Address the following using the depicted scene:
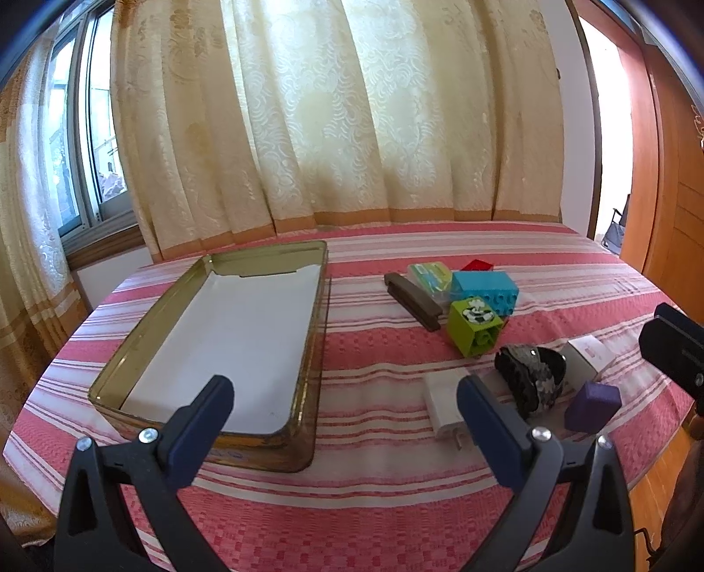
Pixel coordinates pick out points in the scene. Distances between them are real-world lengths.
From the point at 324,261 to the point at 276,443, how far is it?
21.5 centimetres

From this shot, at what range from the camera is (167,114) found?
0.359 m

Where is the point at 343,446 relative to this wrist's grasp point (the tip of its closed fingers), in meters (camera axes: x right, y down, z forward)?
(0.000, 0.066, 0.037)

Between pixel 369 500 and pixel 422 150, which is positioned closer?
pixel 369 500

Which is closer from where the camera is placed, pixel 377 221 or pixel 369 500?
pixel 369 500

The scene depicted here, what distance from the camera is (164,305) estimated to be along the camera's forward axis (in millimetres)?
275

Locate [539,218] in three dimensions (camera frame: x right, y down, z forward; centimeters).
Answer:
(53.2, -22.5, 56.6)

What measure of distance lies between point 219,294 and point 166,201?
32.6 centimetres

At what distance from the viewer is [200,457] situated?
7.1cm

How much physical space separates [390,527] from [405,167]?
0.572 m

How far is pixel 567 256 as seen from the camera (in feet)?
1.281

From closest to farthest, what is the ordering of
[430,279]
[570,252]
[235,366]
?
[235,366] < [430,279] < [570,252]

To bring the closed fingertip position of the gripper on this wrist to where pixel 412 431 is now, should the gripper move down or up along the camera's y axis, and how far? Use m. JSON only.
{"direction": "down", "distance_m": 0.058}

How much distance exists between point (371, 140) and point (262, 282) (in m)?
0.341

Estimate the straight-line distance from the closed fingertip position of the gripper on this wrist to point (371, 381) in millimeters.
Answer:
94

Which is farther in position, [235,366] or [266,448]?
[235,366]

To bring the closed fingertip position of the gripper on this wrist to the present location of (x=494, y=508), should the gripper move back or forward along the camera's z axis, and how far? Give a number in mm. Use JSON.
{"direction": "back", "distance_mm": 22}

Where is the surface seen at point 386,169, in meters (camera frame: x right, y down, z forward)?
(0.088, -0.275, 0.511)

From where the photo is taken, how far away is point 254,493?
0.137 m

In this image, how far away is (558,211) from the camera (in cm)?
55.4

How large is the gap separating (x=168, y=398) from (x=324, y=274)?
20.6 cm

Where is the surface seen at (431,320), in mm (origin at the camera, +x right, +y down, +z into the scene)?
(87, 20, 260)

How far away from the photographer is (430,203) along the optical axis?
545 millimetres

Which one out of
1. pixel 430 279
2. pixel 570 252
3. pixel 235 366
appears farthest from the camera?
pixel 570 252

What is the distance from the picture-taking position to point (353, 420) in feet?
0.606

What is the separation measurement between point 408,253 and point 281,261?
20.4 centimetres

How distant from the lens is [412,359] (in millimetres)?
232
